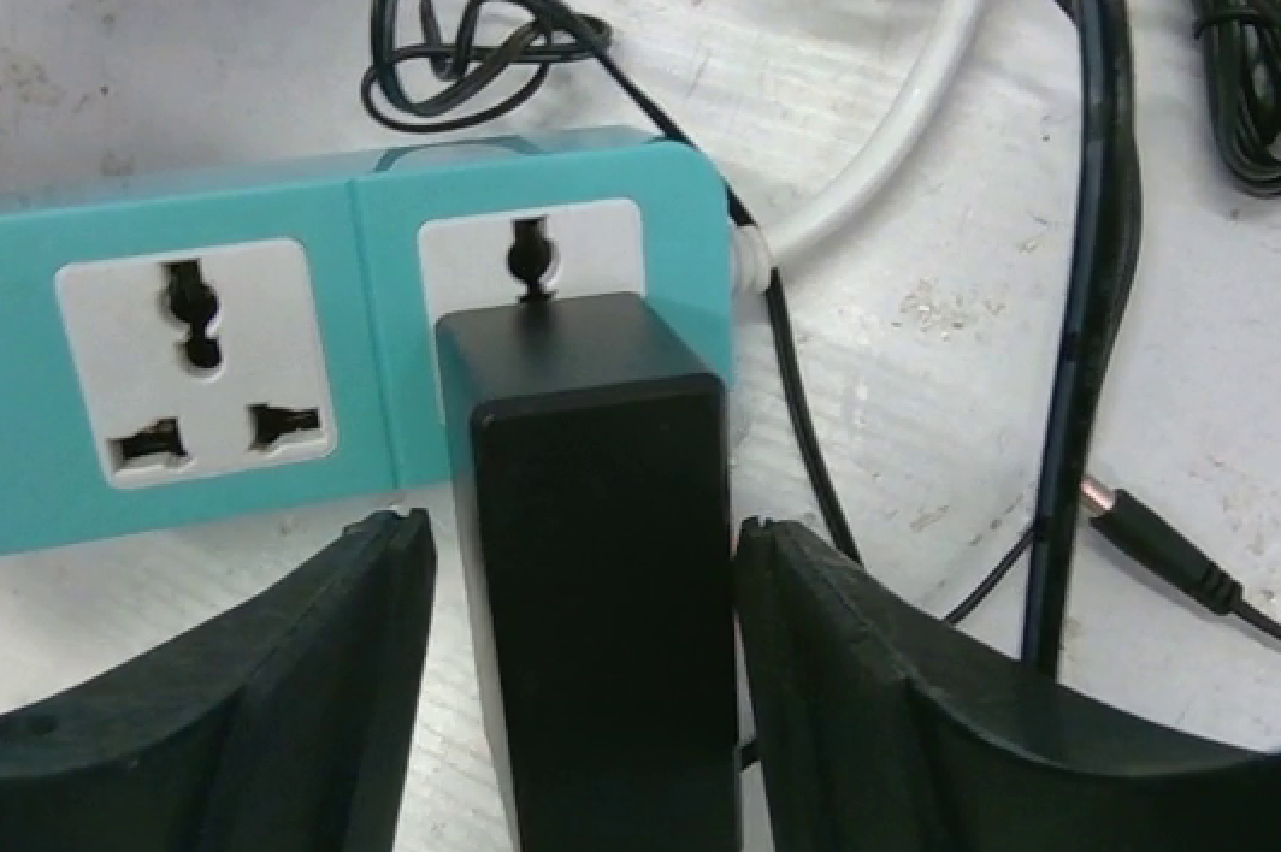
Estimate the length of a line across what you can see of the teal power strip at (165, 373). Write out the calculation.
Physical size ≈ 5.0 cm
Edges: (134, 180), (189, 522)
Size in pixels = √((189 - 134)² + (522 - 180)²) = 346 px
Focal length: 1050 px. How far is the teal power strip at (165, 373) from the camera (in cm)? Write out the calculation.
Depth = focal length · physical size / size in pixels = 1050 · 5.0 / 346 = 15.2 cm
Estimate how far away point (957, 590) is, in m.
0.19
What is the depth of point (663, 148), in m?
0.15
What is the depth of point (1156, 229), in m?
0.19
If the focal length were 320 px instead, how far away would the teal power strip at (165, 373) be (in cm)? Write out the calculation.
Depth = focal length · physical size / size in pixels = 320 · 5.0 / 346 = 4.6 cm
